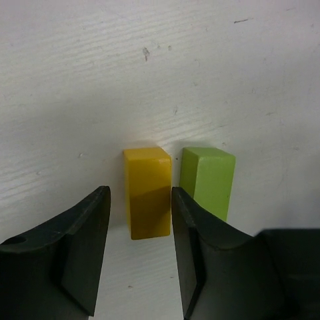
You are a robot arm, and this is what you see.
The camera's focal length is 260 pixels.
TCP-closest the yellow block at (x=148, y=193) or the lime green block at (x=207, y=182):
the yellow block
